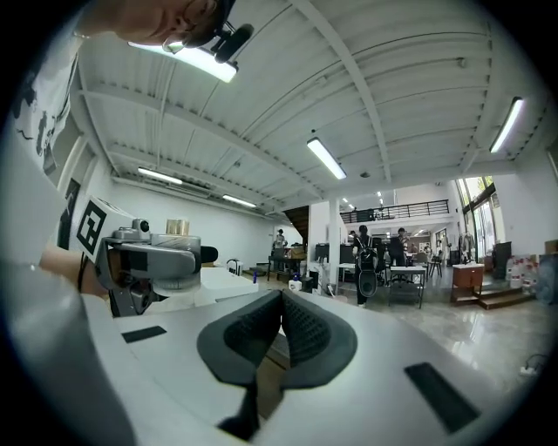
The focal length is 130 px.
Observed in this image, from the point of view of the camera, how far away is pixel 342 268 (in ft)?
11.185

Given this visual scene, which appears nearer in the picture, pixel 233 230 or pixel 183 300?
pixel 183 300

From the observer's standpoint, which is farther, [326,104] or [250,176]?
[250,176]

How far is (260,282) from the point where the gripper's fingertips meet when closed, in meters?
4.632

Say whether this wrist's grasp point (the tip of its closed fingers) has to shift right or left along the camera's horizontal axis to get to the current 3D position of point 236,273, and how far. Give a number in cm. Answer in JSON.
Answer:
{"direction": "left", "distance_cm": 89.4}

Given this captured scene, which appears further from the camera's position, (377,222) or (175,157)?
(377,222)

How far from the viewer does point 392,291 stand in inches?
91.40

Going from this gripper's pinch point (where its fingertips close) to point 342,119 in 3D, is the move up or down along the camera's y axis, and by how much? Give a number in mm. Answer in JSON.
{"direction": "up", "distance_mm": 1631}

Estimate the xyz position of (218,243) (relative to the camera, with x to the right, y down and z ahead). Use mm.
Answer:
(-2546, 839, 5021)

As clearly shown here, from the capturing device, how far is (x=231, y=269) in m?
2.639

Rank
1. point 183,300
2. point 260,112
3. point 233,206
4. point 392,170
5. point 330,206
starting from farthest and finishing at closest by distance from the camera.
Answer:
point 233,206 → point 330,206 → point 392,170 → point 183,300 → point 260,112

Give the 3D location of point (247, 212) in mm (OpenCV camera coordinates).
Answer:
(-1486, -471, 5649)

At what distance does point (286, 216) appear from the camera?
628.9 centimetres

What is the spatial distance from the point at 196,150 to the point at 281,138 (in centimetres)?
189.1

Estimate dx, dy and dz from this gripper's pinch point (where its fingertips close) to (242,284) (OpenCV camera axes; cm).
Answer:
(-60.4, 93.1, 184.0)

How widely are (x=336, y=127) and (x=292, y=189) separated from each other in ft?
6.937

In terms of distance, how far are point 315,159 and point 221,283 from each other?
2.985m

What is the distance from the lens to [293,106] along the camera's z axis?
1.502 metres

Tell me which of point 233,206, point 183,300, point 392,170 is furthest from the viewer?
point 233,206

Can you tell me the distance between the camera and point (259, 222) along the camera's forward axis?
635.6 centimetres

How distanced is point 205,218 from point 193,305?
138.90 inches

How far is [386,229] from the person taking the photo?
7.284 m

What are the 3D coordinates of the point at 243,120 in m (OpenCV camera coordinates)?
(-0.604, -1.654, 1.772)

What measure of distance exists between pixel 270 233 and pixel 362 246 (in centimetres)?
480.6

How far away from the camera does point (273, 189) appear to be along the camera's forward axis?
4.234 m

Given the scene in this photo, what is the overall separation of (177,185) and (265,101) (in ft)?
12.744

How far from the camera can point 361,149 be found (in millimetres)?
2135
